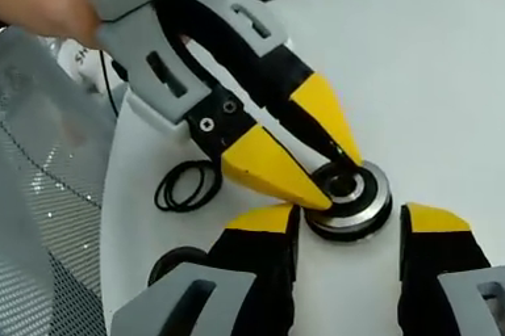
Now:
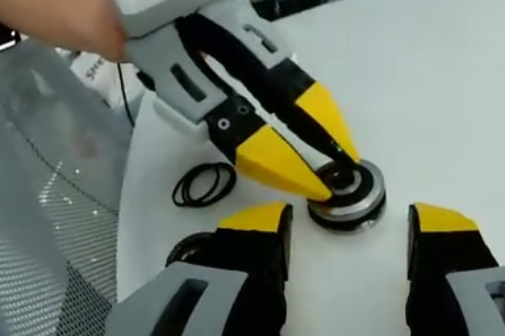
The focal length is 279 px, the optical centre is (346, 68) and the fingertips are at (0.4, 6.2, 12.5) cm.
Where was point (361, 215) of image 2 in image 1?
[364, 227]
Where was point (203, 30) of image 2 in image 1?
[185, 12]
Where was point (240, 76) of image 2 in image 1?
[227, 65]
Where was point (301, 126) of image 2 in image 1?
[297, 123]
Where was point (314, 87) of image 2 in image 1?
[313, 78]
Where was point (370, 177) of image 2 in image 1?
[373, 182]
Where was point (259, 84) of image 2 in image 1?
[249, 74]
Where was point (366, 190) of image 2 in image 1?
[369, 198]
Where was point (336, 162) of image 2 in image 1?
[335, 163]
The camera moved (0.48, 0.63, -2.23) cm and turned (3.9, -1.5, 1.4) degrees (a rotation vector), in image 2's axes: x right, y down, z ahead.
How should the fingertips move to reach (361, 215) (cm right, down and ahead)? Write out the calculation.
In image 1: (364, 227)
Lens distortion: too large to triangulate
Depth: about 12.4 cm
Right of the camera: about 0.8 cm
Down from the camera: about 7.3 cm
Offset = (right, down, depth) - fingertips = (0.8, 7.3, 12.4) - (0.4, 6.2, 12.5) = (0.4, 1.1, -0.1) cm
If I closed now, would that point be between the fingertips? maybe
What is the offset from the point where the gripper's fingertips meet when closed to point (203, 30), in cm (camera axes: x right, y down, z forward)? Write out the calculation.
In image 1: (185, 12)
Lens distortion: too large to triangulate
Depth: about 14.5 cm
Right of the camera: about -8.3 cm
Down from the camera: about -2.2 cm
Offset = (right, down, depth) - fingertips = (-8.3, -2.2, 14.5) - (0.4, 6.2, 12.5) = (-8.7, -8.4, 2.0) cm
If I closed now, would that point be between the fingertips? no
